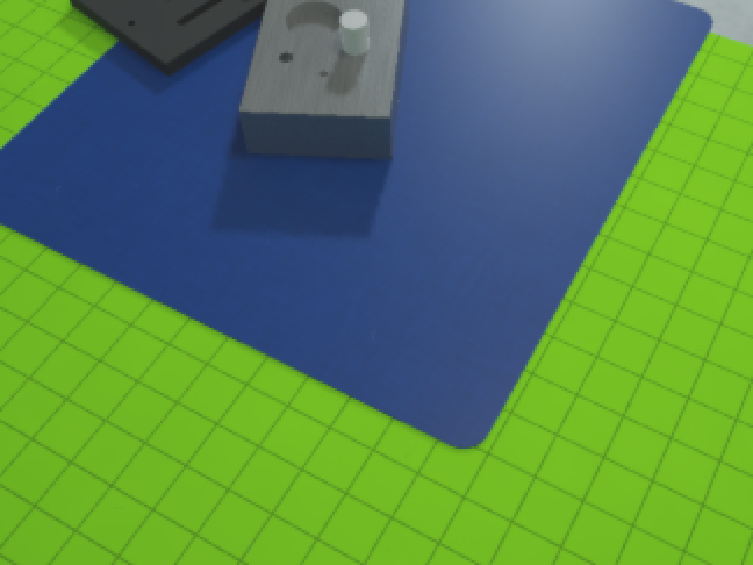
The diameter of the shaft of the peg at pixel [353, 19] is 1.8 centimetres.
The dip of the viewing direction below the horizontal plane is 55 degrees.
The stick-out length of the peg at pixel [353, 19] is 2.3 centimetres.
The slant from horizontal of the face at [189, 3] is 4 degrees.
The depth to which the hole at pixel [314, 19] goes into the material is 0.9 centimetres.
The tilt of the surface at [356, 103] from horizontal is 1 degree.
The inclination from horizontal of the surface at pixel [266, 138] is 90 degrees.
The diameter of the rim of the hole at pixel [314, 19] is 3.8 centimetres.
